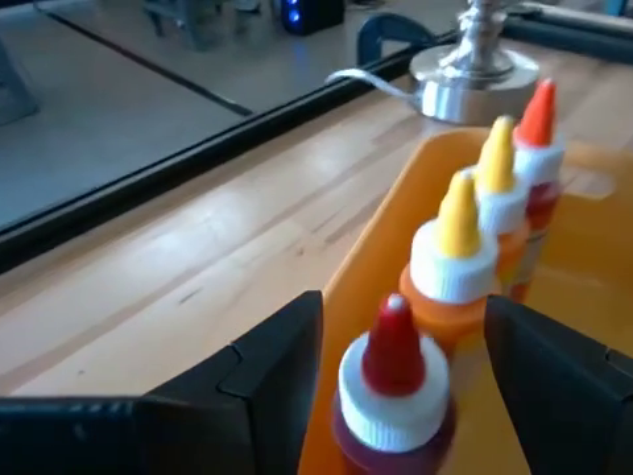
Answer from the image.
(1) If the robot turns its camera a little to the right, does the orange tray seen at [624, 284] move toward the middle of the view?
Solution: yes
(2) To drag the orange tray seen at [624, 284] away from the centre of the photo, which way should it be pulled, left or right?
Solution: right
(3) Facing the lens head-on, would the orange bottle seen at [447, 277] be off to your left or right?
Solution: left
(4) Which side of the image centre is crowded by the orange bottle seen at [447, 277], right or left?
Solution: right
